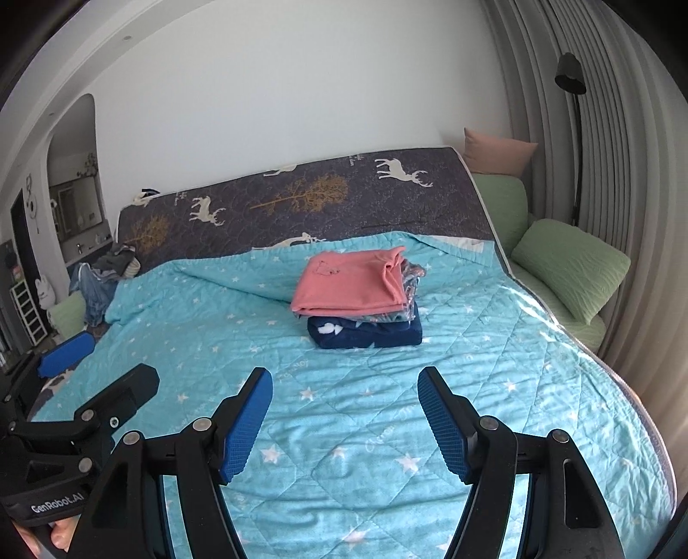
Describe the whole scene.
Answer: A bedroom is seen from behind black gripper jaws with blue pads, facing a bed with a light blue star-patterned cover and a folded pile of pink, patterned and navy fabric. Behind the bed is a dark panel decorated with white deer and golden trees, against a white wall. Green and pink cushions, a black lamp and grey curtains are on the right, and some clothes are heaped on the left.
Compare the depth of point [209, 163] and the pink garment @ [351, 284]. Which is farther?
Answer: point [209, 163]
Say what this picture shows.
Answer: A small stack of folded clothes sits on a bed with a light blue, star-patterned cover, with black and blue gripper jaws in the foreground.
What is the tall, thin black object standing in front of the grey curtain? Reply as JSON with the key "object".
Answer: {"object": "floor lamp"}
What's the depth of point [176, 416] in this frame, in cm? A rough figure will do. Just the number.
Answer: 34
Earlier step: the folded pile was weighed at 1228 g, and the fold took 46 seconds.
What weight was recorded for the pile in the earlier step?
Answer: 1228 g
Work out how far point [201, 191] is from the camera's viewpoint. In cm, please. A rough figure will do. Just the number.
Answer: 116
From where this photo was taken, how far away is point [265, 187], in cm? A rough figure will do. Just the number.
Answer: 114
